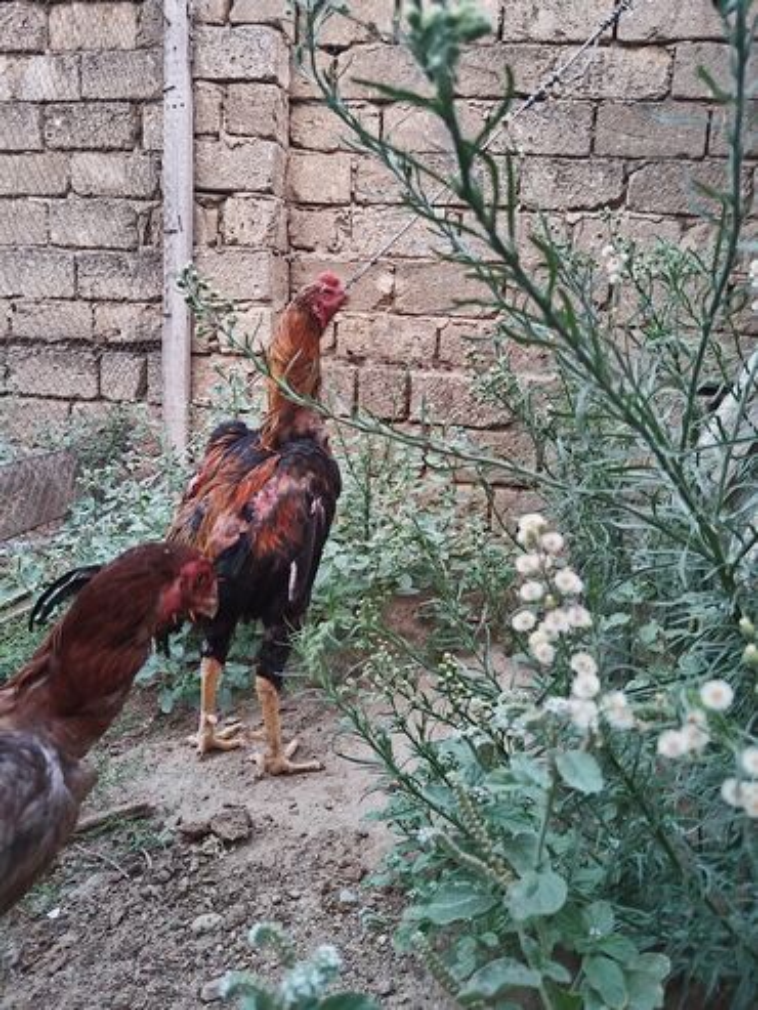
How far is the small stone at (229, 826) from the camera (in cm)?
214.4
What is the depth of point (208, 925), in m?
1.84
